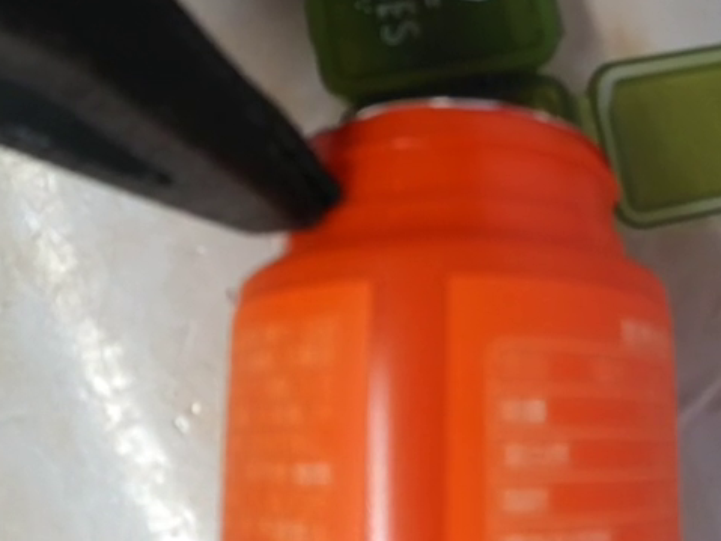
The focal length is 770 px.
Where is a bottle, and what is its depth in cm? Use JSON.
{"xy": [452, 388], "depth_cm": 6.4}
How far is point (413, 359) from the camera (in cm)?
6.5
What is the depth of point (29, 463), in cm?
13.7
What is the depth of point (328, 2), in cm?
12.4
